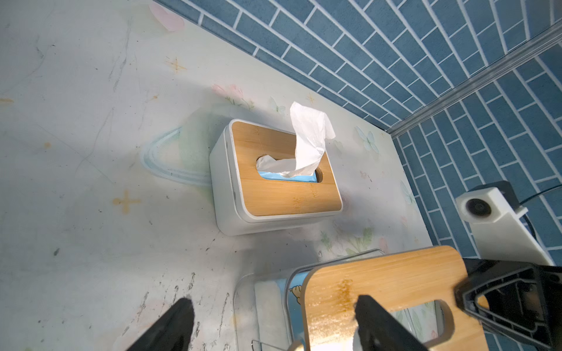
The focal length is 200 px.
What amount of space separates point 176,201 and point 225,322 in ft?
0.462

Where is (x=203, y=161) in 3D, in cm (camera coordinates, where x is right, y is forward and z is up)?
(-9.9, 27.3, 3.4)

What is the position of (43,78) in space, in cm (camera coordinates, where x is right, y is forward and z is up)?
(-24.0, 20.5, 10.7)

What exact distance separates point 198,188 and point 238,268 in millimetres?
108

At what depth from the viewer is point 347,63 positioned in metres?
0.511

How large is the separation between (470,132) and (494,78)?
150mm

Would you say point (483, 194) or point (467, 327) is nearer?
point (467, 327)

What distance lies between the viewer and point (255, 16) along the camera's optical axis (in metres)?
0.393

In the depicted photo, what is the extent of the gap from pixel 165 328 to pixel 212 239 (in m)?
0.175

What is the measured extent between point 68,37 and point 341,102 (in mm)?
615

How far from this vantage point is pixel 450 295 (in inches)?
6.98

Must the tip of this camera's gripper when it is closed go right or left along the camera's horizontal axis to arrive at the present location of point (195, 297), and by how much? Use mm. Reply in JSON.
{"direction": "left", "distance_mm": 85}

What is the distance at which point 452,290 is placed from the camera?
0.179m

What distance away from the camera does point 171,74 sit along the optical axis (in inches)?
11.61

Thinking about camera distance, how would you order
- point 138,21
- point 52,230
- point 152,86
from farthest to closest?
point 138,21, point 152,86, point 52,230

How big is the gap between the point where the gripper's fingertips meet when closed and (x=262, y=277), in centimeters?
17.8

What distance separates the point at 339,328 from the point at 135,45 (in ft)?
1.294

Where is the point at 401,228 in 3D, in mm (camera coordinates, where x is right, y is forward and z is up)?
(359, 559, -107)

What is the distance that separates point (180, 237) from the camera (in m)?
0.224

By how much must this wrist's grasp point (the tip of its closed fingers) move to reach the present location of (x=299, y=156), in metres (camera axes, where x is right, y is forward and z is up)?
(0.023, 0.085, 0.077)

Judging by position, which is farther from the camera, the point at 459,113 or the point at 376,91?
the point at 459,113

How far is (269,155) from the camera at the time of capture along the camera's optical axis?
0.235 metres

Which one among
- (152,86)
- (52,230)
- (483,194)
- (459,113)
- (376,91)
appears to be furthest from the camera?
(459,113)

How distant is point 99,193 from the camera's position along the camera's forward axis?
0.647 ft

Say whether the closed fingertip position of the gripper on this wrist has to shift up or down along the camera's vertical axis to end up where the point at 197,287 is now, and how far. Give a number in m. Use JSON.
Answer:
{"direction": "down", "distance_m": 0.052}

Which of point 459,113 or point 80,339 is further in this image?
point 459,113

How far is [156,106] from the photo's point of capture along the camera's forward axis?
0.862 feet
